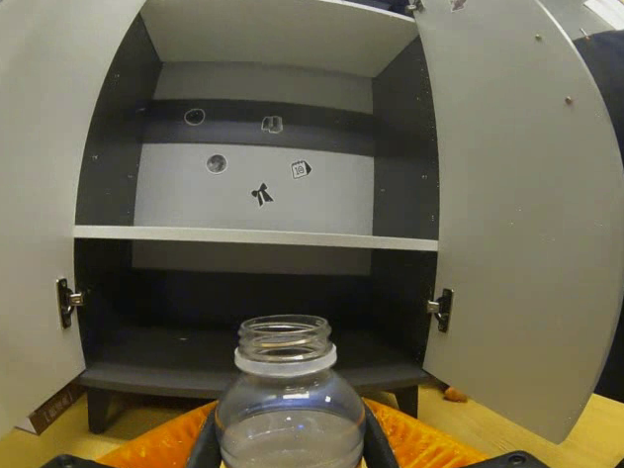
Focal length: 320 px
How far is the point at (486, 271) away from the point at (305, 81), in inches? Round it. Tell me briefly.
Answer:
A string stretched from the point at (486, 271) to the point at (305, 81) would measure 22 in.
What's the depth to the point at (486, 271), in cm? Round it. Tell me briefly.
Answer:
Relative to the camera, the point at (486, 271) sits at a depth of 30 cm.
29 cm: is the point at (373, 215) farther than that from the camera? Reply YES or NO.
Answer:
YES
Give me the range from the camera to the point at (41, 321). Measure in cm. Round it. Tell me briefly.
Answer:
The point at (41, 321) is at a depth of 21 cm.
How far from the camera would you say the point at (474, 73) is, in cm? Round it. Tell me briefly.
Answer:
Along the camera's viewing axis, the point at (474, 73) is 31 cm out.
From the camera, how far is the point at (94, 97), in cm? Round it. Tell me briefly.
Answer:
The point at (94, 97) lies at roughly 29 cm from the camera.
